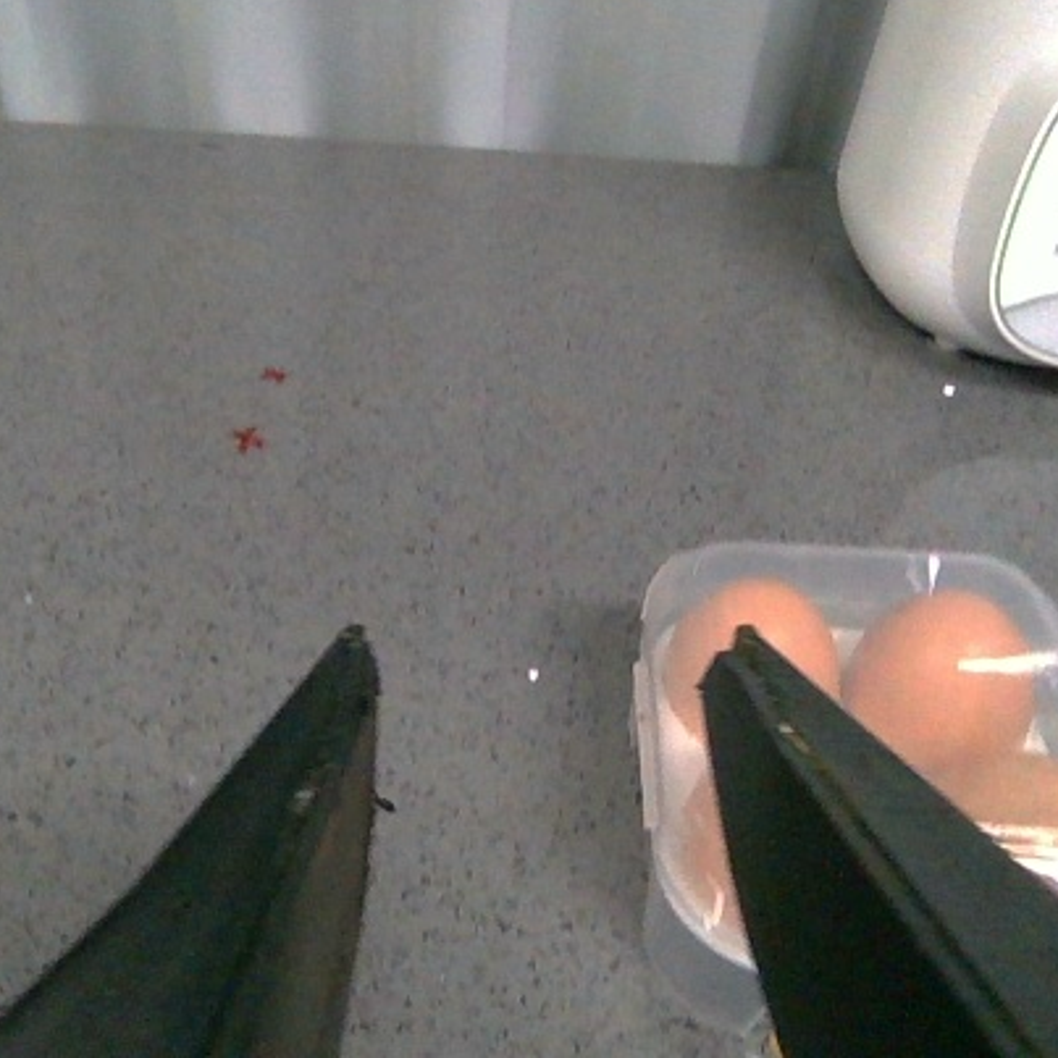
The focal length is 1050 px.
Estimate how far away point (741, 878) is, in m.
0.090
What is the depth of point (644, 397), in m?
0.445
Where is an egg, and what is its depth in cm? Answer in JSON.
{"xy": [935, 683], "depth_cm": 24.6}
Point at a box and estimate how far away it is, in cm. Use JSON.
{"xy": [691, 925], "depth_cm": 21.2}
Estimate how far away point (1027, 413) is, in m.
0.449
